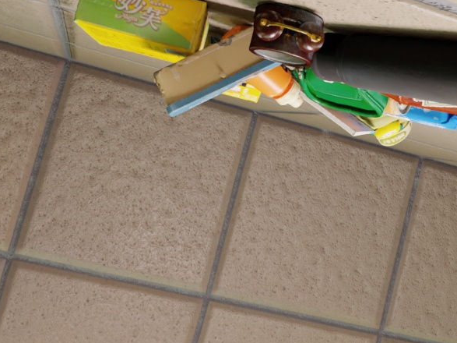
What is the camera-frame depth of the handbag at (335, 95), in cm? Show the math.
Edges: (294, 75), (385, 108)
Physical span parallel to the image plane ≈ 14.1 cm
Apparent span = √((385 - 294)² + (108 - 75)²) = 97 px
Focal length ≈ 710 px
Distance from the camera = focal length × physical span / apparent span = 710 × 14.1 / 97 = 103.2 cm
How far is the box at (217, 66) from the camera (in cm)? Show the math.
Edges: (169, 115), (279, 62)
Physical span parallel to the image plane ≈ 15.4 cm
Apparent span = √((279 - 169)² + (115 - 62)²) = 122 px
Distance from the camera = focal length × physical span / apparent span = 710 × 15.4 / 122 = 89.6 cm
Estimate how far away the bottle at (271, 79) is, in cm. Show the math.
Edges: (230, 29), (298, 107)
Physical span parallel to the image plane ≈ 14.7 cm
Apparent span = √((298 - 230)² + (107 - 29)²) = 103 px
Distance from the camera = focal length × physical span / apparent span = 710 × 14.7 / 103 = 101.3 cm
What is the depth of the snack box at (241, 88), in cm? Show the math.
Edges: (238, 25), (255, 103)
Physical span parallel to the image plane ≈ 12.2 cm
Apparent span = √((255 - 238)² + (103 - 25)²) = 80 px
Distance from the camera = focal length × physical span / apparent span = 710 × 12.2 / 80 = 108.3 cm
